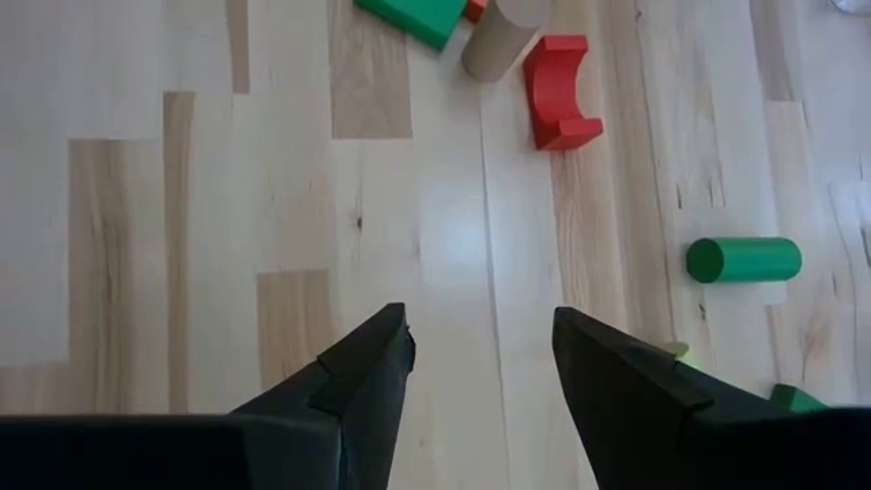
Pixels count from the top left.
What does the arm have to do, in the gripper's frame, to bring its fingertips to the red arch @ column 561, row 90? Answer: 6.3 centimeters to the right, 5.1 centimeters up, 19.5 centimeters forward.
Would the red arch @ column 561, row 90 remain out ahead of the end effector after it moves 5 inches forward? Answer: Yes.
